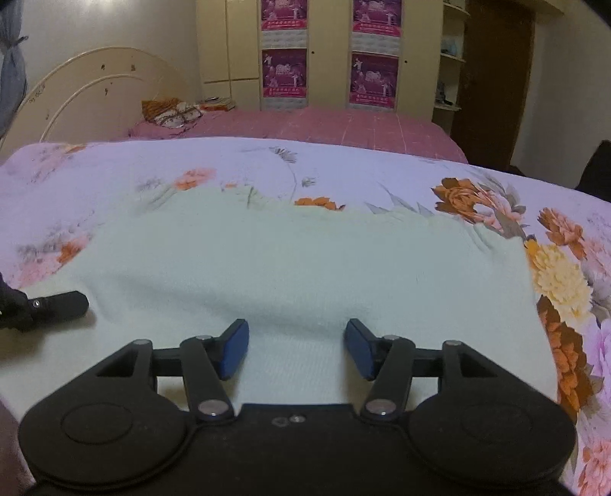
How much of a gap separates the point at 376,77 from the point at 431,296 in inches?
93.48

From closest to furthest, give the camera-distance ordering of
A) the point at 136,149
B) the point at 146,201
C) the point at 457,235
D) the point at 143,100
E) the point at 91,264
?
the point at 91,264, the point at 457,235, the point at 146,201, the point at 136,149, the point at 143,100

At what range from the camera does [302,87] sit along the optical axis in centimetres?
209.9

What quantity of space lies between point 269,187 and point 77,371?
0.265 m

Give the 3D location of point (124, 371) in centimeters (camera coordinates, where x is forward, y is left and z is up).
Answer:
(7.4, 5.7, -3.6)

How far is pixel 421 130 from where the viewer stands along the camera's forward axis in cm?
141.6

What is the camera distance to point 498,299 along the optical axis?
0.176 metres

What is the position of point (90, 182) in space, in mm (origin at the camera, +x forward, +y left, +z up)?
(354, 340, 126)

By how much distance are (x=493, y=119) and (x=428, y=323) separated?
126.50 inches

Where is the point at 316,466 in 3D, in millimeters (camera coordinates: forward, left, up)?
(40, -3, -36)

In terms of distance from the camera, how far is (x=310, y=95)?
6.997 ft

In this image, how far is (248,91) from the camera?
7.176ft

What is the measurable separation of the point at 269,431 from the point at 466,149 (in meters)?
3.261

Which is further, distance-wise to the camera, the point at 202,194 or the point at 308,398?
the point at 202,194

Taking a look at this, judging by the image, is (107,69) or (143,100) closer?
(107,69)

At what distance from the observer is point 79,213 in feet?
0.954

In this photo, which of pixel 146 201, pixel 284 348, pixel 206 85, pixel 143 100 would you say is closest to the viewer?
pixel 284 348

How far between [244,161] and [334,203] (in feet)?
0.521

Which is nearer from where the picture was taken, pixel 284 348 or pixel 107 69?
pixel 284 348

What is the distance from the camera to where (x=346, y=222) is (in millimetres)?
259

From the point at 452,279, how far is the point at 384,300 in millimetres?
62

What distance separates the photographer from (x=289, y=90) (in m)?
2.135

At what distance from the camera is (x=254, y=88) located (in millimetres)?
2159
